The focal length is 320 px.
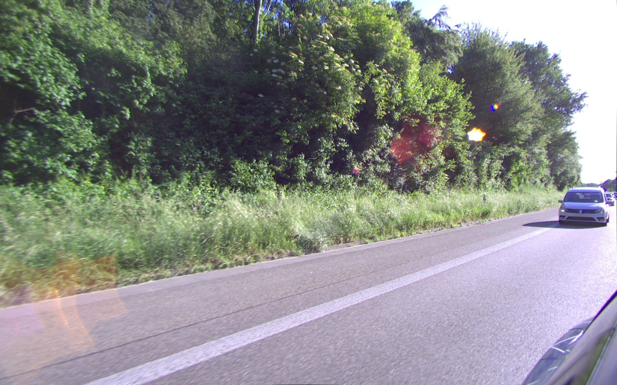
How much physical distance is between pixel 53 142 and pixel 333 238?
24.5 feet

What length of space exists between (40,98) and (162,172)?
3.25 meters

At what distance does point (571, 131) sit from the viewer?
5947cm

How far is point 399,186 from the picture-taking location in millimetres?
19701

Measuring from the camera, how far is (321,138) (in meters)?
13.7

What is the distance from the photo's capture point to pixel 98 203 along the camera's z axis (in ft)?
24.3

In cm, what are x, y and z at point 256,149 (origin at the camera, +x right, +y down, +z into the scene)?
(-181, -145, 1201)

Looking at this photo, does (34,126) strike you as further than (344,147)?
No

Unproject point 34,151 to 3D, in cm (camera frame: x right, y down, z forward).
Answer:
(-642, -87, 759)

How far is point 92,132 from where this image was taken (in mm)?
8316

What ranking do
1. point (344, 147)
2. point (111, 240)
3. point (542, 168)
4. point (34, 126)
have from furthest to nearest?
point (542, 168)
point (344, 147)
point (34, 126)
point (111, 240)

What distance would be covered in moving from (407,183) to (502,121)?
1984 cm

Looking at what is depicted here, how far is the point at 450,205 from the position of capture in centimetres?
1479

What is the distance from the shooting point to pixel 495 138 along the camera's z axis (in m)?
35.9

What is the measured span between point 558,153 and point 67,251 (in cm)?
7872

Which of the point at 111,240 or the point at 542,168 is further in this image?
the point at 542,168

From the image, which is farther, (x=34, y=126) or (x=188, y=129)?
(x=188, y=129)

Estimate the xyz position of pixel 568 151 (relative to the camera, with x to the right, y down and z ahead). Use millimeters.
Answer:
(53024, -7191, 64089)

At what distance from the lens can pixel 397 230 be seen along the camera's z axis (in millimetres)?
10971

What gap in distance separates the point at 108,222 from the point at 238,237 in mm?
2621

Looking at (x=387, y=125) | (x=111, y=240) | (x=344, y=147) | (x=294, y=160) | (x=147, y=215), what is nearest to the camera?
(x=111, y=240)

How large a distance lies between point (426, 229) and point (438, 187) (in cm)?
1112

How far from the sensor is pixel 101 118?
8.74 meters
